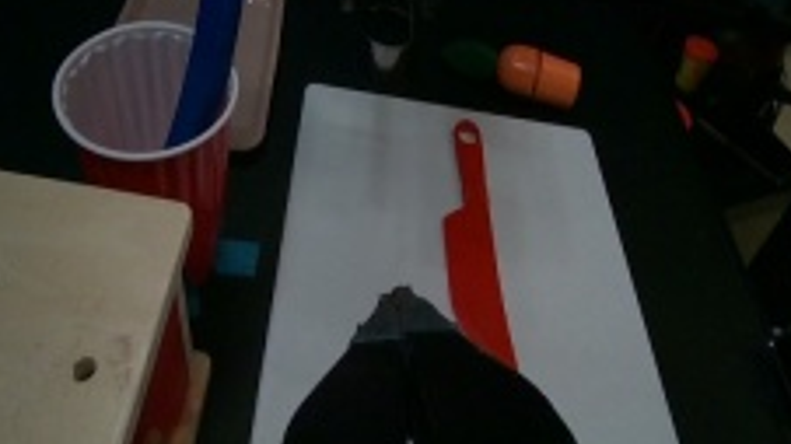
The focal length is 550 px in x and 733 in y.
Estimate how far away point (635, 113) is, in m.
0.605
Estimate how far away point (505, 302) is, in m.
0.433
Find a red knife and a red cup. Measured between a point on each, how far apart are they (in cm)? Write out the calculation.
Red knife: pixel (474, 274), depth ≈ 43.4 cm
Red cup: pixel (117, 96), depth ≈ 35.1 cm
Difference in the image plane ≈ 25.8 cm
Depth difference = 43.4 - 35.1 = 8.3 cm
Distance = √(difference in the image plane² + depth difference²) = √(25.8² + 8.3²) = 27.1 cm
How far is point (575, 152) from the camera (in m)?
0.549
